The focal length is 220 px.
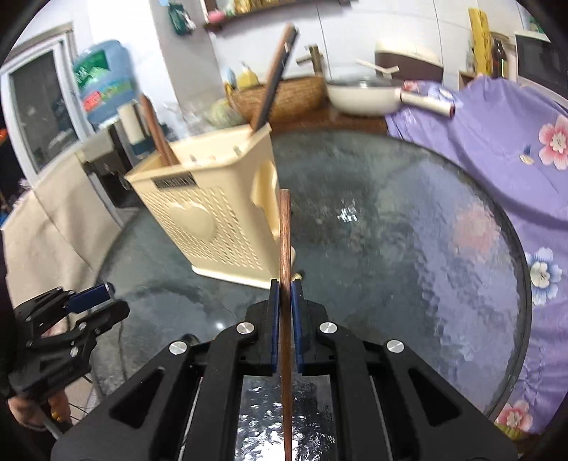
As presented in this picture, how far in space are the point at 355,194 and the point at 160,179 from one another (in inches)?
11.06

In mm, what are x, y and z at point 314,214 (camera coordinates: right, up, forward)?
(47, 22, 321)

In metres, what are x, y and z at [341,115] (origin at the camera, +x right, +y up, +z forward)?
(0.203, 0.399, 0.672)

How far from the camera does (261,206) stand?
6.91 inches

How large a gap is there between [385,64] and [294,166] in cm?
64.1

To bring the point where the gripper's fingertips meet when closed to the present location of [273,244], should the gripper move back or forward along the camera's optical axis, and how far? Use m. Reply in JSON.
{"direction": "forward", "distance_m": 0.078}

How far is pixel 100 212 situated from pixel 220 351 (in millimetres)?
1227

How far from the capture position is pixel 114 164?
69.7cm

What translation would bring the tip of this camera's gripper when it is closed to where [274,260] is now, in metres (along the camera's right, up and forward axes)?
(-0.009, 0.005, 0.090)

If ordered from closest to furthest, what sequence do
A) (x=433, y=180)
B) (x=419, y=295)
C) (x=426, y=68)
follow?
1. (x=419, y=295)
2. (x=433, y=180)
3. (x=426, y=68)

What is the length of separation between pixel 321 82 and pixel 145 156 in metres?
0.751

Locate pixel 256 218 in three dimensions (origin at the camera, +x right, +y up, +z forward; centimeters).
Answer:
(-2.1, 0.8, 17.2)

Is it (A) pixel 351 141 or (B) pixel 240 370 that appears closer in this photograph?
(B) pixel 240 370

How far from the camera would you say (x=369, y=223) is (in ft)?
0.929

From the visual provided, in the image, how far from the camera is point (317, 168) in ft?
1.374

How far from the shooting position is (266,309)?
93mm

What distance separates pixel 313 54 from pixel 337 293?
99.7 centimetres

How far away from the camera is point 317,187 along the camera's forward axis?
37.2 cm

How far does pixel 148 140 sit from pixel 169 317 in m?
0.771

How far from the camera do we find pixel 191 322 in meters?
0.225

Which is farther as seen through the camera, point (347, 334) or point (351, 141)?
point (351, 141)

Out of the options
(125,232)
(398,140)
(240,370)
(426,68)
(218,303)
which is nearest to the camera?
(240,370)

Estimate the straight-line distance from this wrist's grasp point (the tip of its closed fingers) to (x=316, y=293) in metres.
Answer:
0.107

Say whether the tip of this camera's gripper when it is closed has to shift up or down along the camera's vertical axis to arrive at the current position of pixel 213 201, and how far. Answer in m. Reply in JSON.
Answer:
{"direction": "up", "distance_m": 0.058}

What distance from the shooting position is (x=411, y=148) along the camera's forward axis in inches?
16.70

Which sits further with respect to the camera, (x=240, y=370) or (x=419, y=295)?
(x=419, y=295)

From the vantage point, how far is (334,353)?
0.065m
